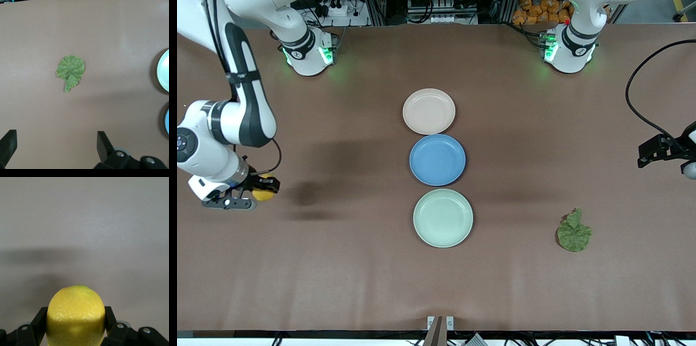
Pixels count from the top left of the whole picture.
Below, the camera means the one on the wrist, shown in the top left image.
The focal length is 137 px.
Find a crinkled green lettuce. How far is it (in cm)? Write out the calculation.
Position in the image: (71, 71)
Edge pixels: (57, 67), (80, 79)
Size in the image = sqrt((80 - 57)^2 + (79 - 67)^2) = 26 px
True size ≈ 10.3 cm
Depth = focal length * true size / size in the image = 137 * 10.3 / 26 = 54.3 cm
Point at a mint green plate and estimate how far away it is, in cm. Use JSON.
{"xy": [168, 70], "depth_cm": 54.9}
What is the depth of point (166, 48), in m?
0.549
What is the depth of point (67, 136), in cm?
57.4
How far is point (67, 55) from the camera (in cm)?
54.4
